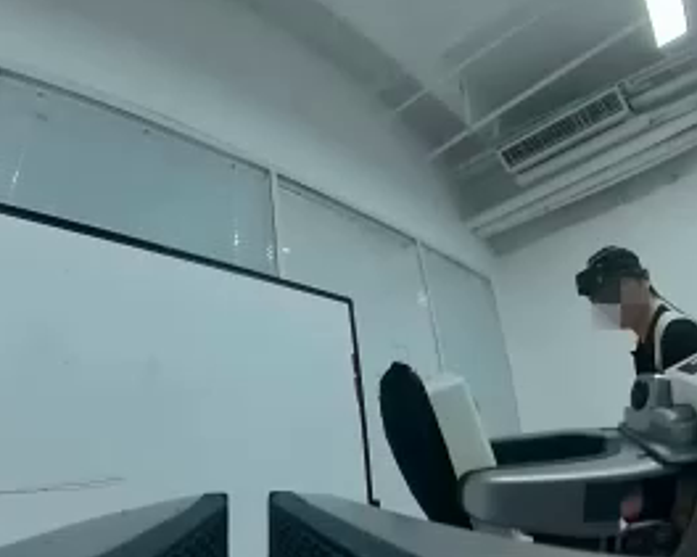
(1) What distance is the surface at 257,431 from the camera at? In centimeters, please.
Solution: I'd estimate 76.2 cm.
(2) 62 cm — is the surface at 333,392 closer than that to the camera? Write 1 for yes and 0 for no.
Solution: 0
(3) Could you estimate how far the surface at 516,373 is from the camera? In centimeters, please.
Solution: I'd estimate 281.3 cm.
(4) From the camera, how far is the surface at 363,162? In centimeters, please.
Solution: It's roughly 207.9 cm from the lens.
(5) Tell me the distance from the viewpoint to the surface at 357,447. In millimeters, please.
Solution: Roughly 982 mm.
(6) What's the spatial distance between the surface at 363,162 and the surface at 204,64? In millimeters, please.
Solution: approx 942 mm
